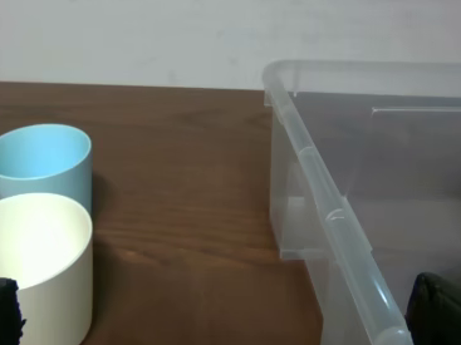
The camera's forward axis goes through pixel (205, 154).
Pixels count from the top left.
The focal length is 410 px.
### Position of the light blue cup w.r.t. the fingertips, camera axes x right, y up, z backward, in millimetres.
(-140, 30, -242)

